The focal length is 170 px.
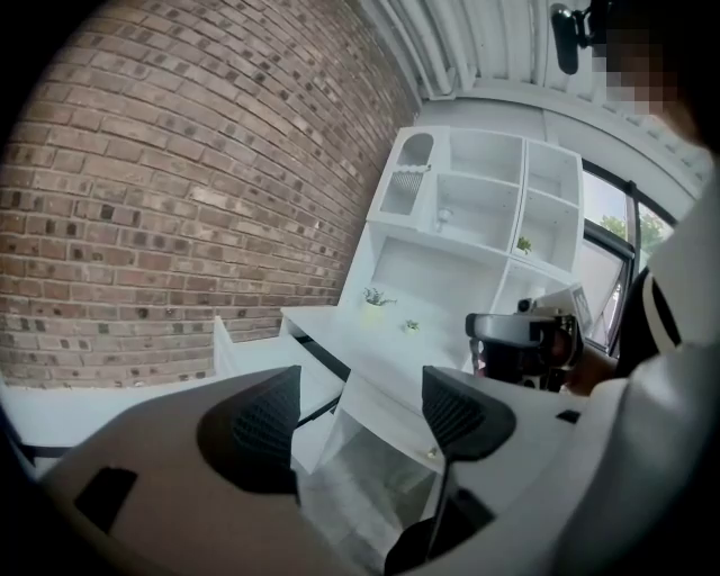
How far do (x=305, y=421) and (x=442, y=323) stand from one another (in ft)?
2.75

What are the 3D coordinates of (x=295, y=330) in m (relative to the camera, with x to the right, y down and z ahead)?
(-0.312, 0.201, 0.744)

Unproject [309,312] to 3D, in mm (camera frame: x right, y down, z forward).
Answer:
(-233, 112, 727)

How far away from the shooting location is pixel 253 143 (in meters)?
0.43

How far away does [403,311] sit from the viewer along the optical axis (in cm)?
103.8

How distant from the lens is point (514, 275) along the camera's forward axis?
0.60m

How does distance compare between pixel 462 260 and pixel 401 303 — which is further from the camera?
pixel 401 303

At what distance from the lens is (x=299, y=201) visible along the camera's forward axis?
680 mm

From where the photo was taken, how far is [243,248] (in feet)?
1.84

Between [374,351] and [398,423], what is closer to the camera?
[398,423]

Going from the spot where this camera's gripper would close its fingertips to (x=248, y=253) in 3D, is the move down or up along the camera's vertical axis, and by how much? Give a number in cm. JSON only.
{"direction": "up", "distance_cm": 18.3}

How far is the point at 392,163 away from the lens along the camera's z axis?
82.6cm

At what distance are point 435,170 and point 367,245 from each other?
54.0 centimetres

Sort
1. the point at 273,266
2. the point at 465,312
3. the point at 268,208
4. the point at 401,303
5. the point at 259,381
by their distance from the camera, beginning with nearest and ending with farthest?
the point at 259,381 → the point at 268,208 → the point at 273,266 → the point at 465,312 → the point at 401,303

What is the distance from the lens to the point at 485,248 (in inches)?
23.20

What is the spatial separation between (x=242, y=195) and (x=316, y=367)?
0.68 metres

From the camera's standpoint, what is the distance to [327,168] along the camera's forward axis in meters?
0.71

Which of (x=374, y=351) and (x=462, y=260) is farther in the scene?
(x=462, y=260)

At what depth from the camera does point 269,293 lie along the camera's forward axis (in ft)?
2.36

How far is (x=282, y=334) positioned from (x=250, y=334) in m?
0.17

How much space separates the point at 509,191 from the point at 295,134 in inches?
37.40

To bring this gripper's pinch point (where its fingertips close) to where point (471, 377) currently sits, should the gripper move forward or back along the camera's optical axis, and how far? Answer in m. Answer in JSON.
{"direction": "back", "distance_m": 0.047}

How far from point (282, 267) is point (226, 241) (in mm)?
273

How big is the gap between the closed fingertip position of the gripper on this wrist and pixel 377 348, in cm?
53.9

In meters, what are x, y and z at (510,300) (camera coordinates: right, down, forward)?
(0.750, 0.072, 0.707)

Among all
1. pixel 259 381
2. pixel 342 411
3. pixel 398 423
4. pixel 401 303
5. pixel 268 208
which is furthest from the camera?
pixel 401 303

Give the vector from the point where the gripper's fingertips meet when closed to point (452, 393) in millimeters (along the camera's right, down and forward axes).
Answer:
(29, -10, -52)
